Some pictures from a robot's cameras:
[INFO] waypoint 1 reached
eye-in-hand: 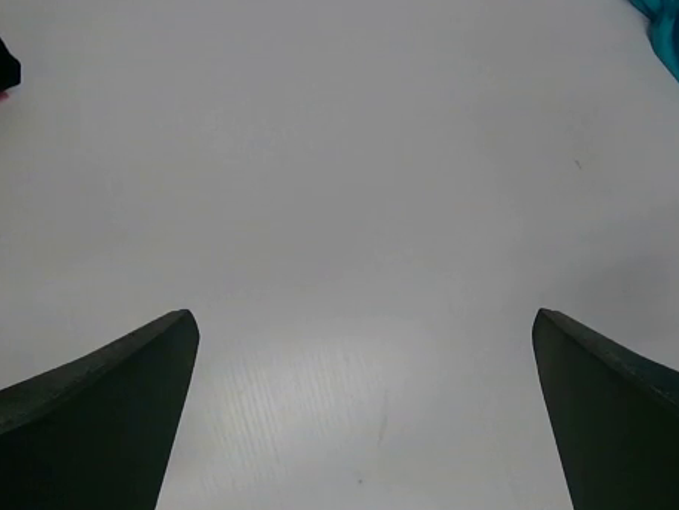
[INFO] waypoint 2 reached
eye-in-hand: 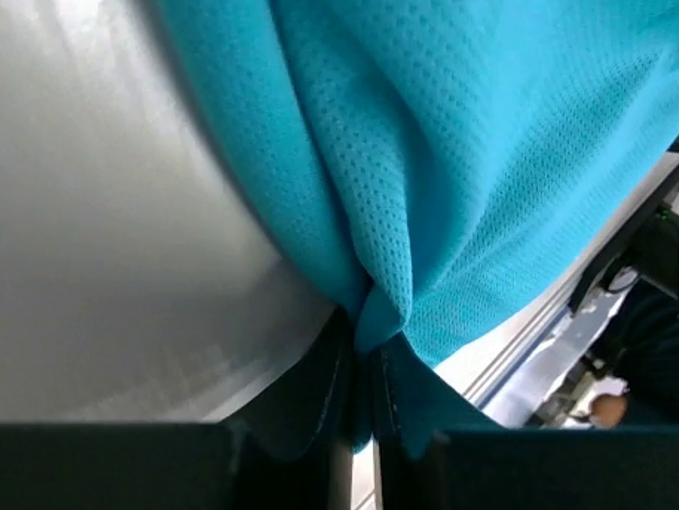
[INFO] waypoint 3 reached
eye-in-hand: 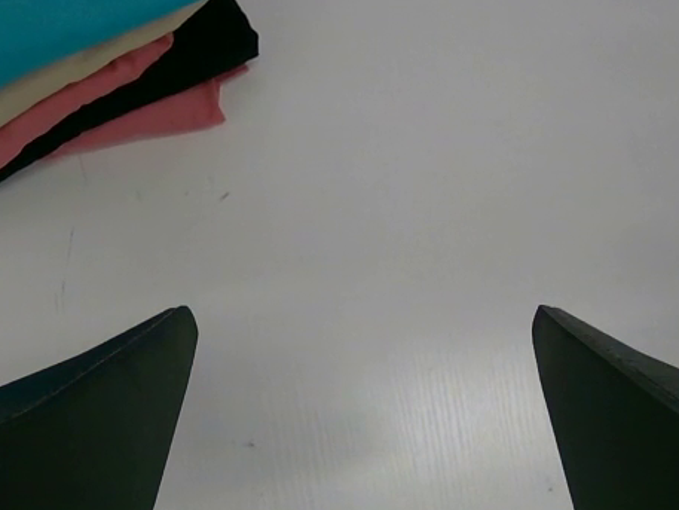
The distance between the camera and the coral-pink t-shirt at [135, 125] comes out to forty-three centimetres.
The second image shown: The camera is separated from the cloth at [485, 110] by ten centimetres.
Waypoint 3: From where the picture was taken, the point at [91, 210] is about forty-four centimetres away.
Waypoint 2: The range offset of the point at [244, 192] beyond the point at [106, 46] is three centimetres.
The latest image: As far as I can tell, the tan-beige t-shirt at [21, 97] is thirty-six centimetres from the camera.
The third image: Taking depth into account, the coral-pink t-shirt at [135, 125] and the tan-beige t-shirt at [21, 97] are eight centimetres apart.
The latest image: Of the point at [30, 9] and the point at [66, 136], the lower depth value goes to the point at [30, 9].
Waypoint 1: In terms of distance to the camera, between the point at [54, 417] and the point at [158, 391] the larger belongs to the point at [158, 391].
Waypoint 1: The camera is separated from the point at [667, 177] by sixty-six centimetres.
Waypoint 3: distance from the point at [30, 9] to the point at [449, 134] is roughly thirty centimetres
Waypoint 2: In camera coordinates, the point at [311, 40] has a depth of nine centimetres.
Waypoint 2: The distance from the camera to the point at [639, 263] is forty-nine centimetres.
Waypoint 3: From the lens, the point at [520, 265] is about forty-four centimetres away.
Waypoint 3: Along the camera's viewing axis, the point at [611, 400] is ten centimetres out.
